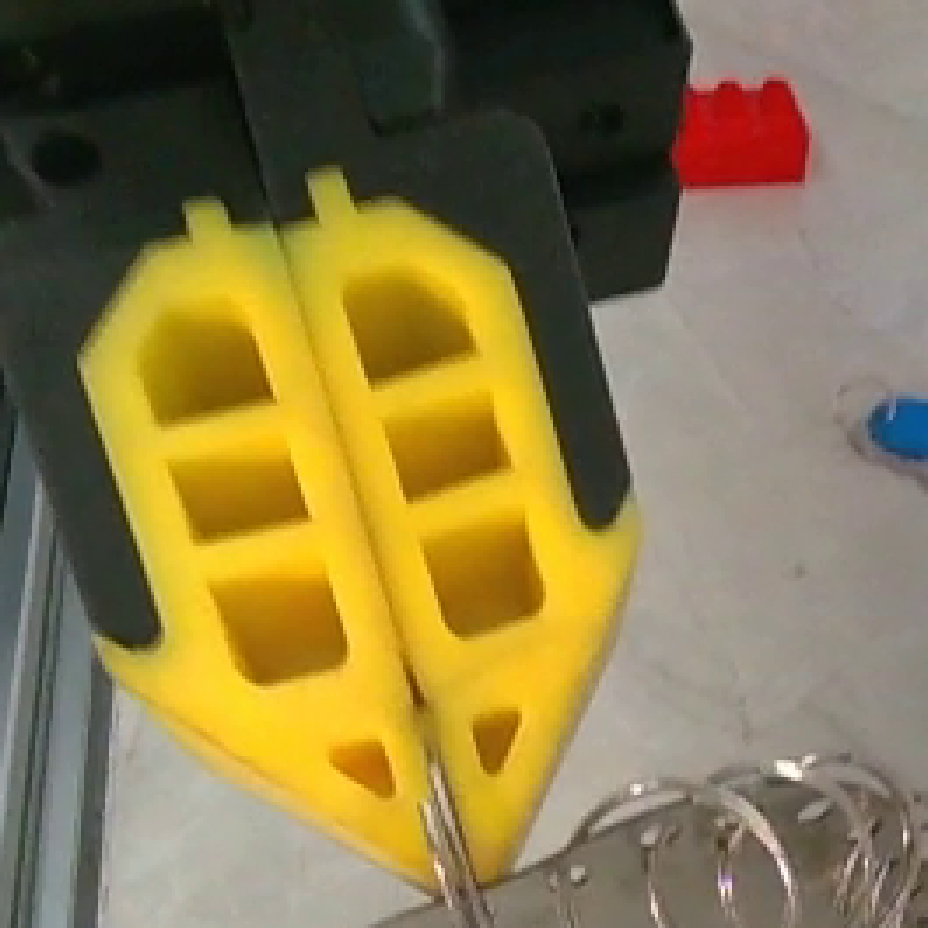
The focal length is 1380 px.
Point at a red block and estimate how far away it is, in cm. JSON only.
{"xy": [744, 134], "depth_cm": 45.6}
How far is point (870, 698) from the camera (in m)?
0.340
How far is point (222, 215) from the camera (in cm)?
12.1
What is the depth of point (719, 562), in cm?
36.6
